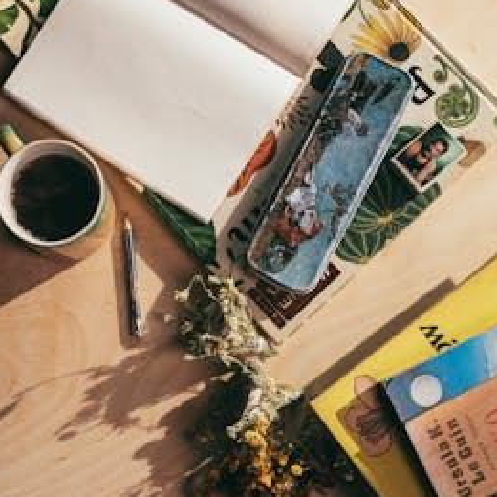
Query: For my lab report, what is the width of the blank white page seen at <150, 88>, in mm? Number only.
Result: 147
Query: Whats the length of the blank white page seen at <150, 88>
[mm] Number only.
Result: 214
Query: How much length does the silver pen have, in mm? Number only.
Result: 107
